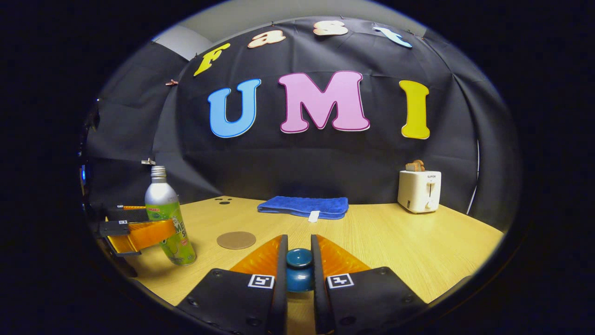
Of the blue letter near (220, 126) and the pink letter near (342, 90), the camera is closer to the pink letter.
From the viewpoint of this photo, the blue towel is 20 in away.
